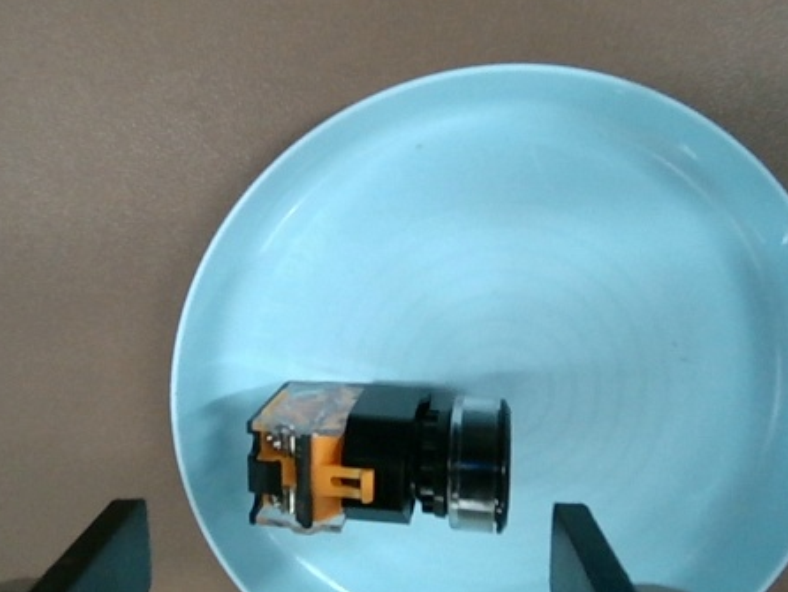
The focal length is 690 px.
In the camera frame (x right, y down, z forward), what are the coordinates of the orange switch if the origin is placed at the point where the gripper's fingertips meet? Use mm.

[0, -17, 6]

